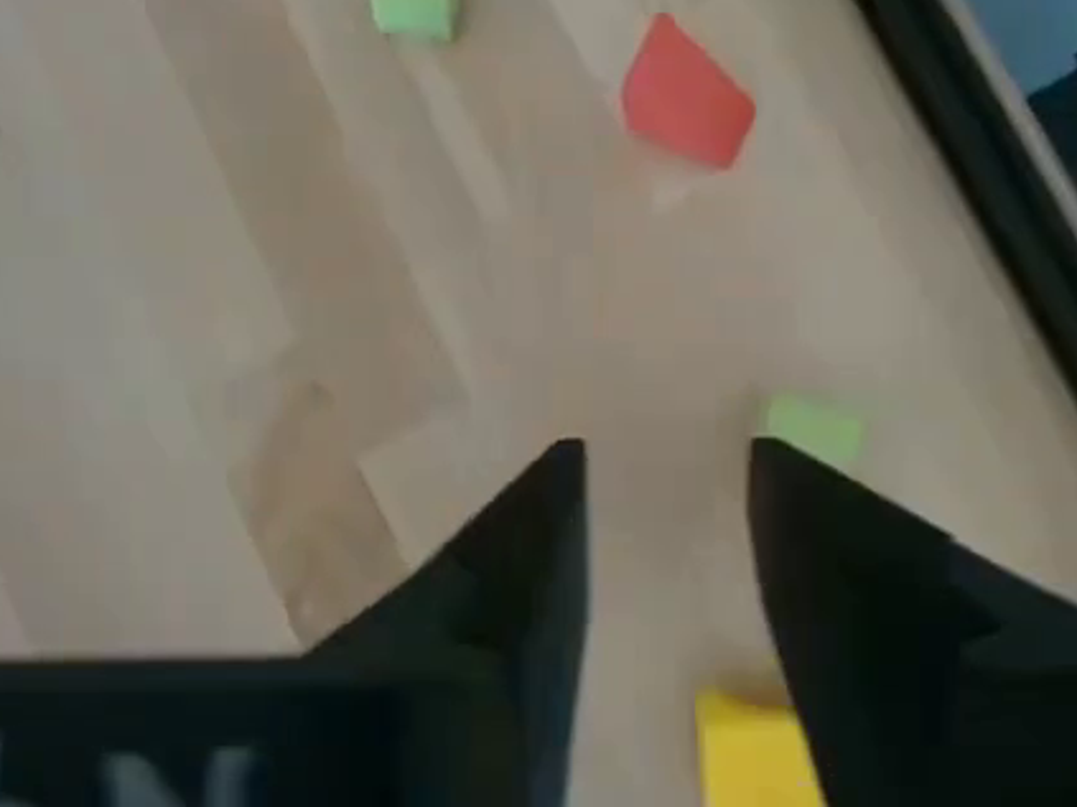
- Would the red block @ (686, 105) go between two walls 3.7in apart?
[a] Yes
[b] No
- a
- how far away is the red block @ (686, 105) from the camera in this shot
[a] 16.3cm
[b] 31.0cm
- b
